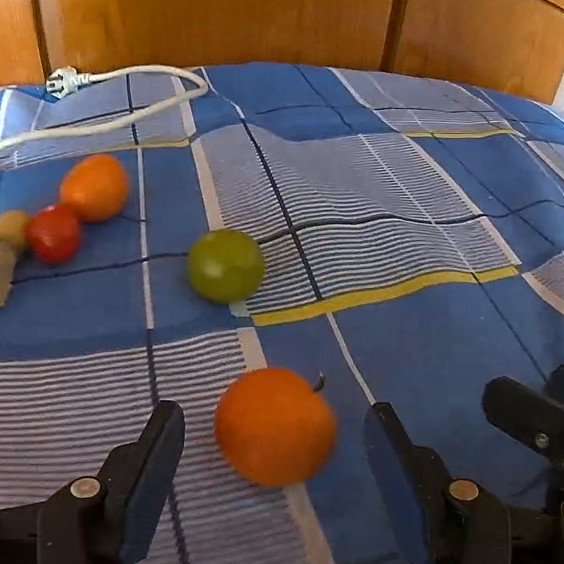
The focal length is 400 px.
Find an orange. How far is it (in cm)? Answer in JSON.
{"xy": [274, 427], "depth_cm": 11.1}
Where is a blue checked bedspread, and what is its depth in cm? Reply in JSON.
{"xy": [446, 238], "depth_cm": 22.1}
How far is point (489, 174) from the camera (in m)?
0.28
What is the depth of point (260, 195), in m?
0.22
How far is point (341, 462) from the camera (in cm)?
13.4
